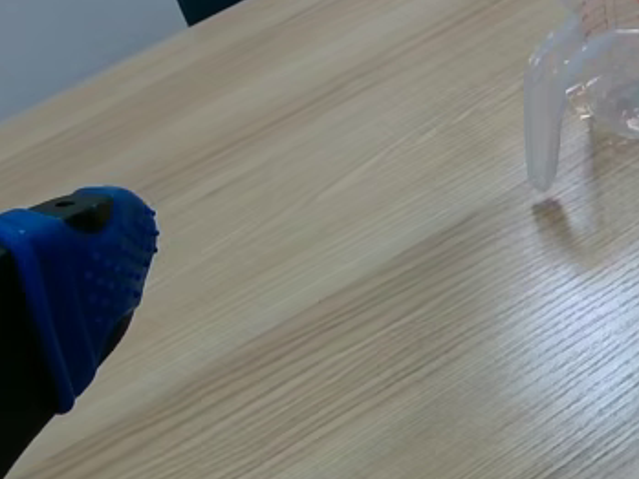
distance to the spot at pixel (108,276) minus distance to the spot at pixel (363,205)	-34.0 centimetres.
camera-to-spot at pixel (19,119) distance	67.0 centimetres.
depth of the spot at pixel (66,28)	94.1 centimetres.
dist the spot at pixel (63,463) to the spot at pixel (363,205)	21.5 centimetres.
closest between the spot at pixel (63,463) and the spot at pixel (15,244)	The spot at pixel (15,244).
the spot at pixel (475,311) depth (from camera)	36.2 centimetres.
